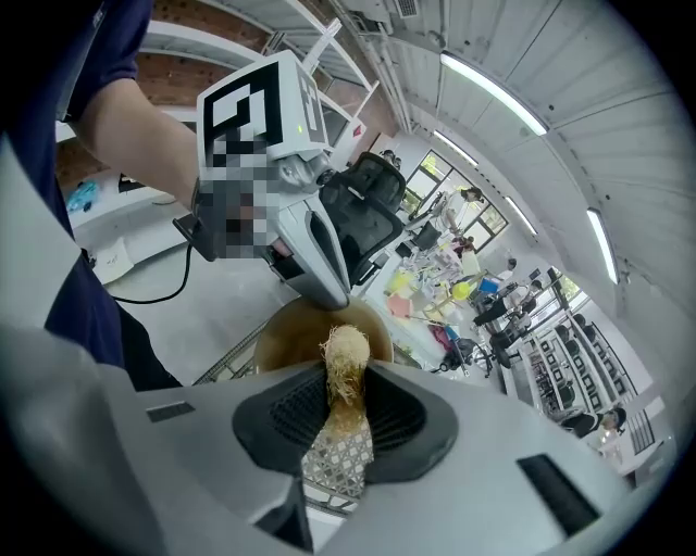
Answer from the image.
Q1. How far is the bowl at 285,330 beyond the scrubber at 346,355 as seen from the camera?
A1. 5 cm

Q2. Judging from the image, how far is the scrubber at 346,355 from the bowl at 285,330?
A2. 7 cm

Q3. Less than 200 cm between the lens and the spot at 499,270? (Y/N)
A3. N

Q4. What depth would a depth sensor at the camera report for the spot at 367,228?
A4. 80 cm

